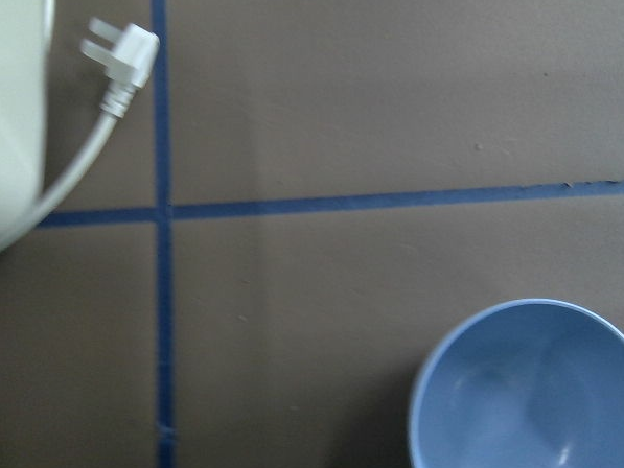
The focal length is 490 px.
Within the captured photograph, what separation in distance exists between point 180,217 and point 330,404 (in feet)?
0.49

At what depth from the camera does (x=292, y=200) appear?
0.31 metres

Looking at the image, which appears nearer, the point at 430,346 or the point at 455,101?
the point at 430,346

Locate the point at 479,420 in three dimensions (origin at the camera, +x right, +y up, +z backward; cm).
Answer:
(10.3, -11.5, -29.6)

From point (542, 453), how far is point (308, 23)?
310 mm

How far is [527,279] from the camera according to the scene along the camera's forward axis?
1.022 ft

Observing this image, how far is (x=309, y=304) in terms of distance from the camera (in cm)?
30.2

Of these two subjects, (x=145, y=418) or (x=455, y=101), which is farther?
(x=455, y=101)

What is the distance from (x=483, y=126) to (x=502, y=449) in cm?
20.5

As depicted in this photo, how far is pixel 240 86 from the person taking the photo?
0.32m

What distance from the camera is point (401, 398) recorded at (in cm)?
29.7

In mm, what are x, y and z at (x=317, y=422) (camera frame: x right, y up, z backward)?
(3, -114, -293)

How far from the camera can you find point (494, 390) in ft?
0.98

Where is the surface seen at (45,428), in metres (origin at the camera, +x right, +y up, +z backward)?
(-0.156, -0.114, -0.284)

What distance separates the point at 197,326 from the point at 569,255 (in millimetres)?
242

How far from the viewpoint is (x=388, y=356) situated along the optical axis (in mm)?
300

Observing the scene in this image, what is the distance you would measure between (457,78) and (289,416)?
24.4 cm

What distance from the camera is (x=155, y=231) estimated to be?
30.3cm

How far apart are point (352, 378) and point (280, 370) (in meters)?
0.04

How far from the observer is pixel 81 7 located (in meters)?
0.32

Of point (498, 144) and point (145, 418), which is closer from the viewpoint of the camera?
point (145, 418)
